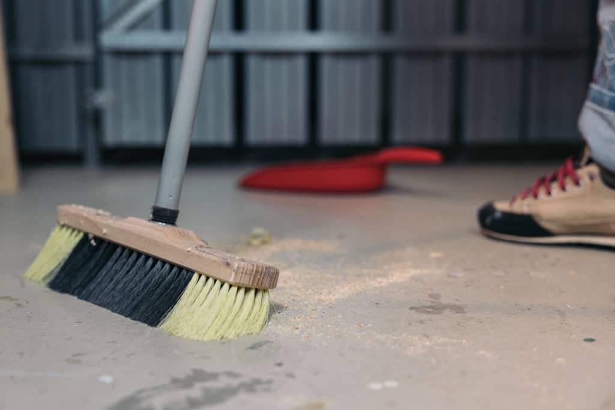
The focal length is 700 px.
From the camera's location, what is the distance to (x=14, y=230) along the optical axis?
1.61 m

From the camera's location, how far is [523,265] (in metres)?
1.29

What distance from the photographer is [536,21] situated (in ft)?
9.95

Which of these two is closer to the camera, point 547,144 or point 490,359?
point 490,359

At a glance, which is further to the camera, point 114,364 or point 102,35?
point 102,35

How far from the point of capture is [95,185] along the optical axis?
247 cm

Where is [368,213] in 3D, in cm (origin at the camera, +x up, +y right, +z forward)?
(-2, 16, 188)

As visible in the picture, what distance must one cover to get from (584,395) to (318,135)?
7.84 feet

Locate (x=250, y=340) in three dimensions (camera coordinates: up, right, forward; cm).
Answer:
(-17, -7, 88)

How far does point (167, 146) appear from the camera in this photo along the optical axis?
1.11 meters

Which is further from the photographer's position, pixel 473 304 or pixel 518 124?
pixel 518 124

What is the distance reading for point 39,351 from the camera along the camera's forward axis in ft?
2.79

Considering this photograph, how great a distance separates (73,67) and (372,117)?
1305mm

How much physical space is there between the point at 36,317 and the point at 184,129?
36 centimetres

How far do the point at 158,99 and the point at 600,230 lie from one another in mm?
2021

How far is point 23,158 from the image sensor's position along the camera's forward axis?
3.06 metres

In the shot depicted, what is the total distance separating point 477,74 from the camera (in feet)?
10.0

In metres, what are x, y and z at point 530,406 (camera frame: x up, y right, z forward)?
(-0.21, 0.23, 0.71)

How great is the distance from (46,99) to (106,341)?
93.3 inches

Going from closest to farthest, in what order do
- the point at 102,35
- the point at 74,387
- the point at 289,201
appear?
the point at 74,387 → the point at 289,201 → the point at 102,35

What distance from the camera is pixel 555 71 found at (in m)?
3.06

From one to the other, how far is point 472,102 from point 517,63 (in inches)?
10.1

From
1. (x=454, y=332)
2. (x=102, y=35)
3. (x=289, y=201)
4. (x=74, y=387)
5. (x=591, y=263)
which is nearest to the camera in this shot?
(x=74, y=387)
